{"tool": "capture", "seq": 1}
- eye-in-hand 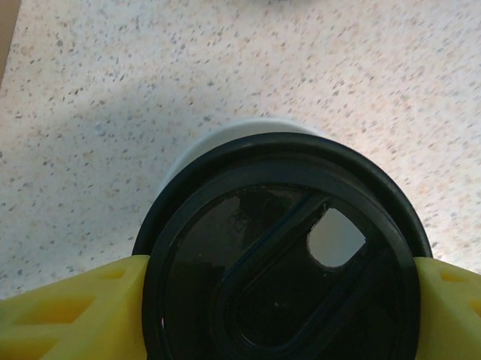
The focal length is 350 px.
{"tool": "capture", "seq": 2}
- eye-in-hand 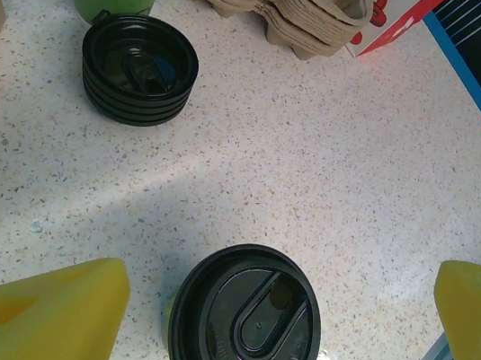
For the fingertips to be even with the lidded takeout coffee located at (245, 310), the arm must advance 57 mm.
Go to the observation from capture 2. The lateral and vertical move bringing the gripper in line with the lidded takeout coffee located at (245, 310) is 19 mm left and 86 mm down.
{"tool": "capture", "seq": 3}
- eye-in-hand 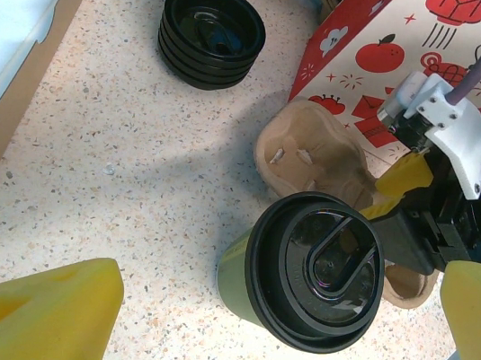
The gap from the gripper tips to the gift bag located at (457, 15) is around 241 mm.
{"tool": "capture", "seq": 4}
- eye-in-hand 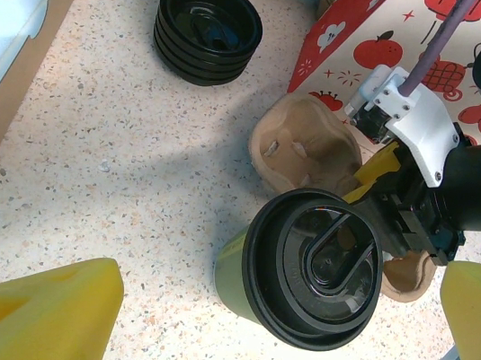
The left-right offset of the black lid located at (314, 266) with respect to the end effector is 18 mm right.
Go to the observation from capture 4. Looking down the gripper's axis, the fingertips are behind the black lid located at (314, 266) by 71 mm.
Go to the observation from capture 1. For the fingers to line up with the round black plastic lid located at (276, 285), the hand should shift 1 mm left.
